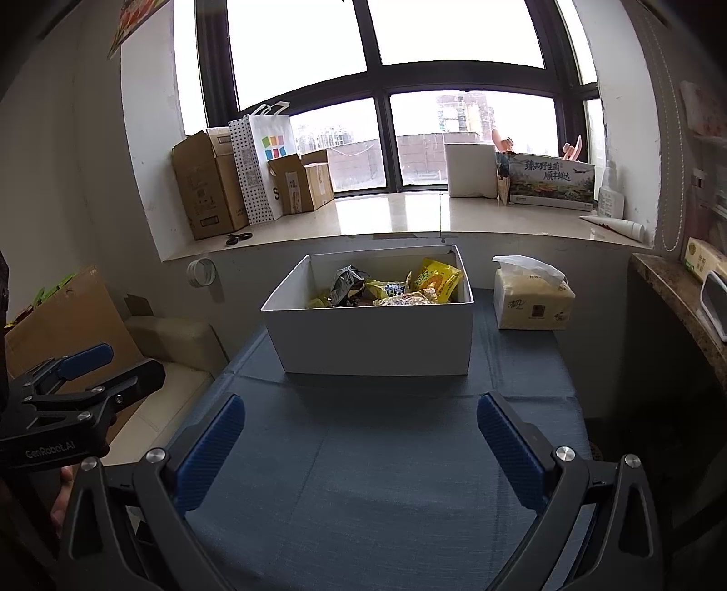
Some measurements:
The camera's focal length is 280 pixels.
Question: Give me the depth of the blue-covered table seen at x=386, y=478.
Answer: 269 millimeters

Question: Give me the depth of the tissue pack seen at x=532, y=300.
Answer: 392 millimeters

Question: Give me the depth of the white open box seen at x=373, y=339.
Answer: 367 millimeters

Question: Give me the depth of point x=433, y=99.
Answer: 793 millimeters

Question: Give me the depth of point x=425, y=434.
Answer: 307 millimeters

